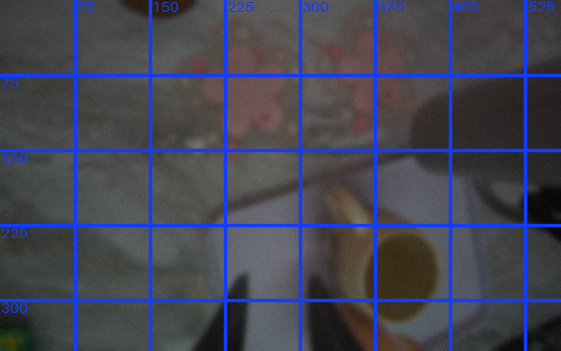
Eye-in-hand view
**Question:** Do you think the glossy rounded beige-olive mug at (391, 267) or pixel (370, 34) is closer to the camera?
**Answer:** The glossy rounded beige-olive mug at (391, 267).

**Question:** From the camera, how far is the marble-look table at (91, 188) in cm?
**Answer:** 20.9 cm.

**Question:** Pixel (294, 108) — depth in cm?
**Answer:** 24.8 cm.

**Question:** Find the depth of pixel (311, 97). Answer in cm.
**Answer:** 25.3 cm.

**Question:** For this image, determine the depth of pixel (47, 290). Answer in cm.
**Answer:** 20.4 cm.

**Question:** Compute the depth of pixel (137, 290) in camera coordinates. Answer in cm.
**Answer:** 22.1 cm.

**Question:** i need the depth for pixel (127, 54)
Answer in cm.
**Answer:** 21.1 cm.

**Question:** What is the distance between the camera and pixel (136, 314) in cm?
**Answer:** 22.2 cm.

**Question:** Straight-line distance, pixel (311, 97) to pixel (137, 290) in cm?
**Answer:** 29.4 cm.

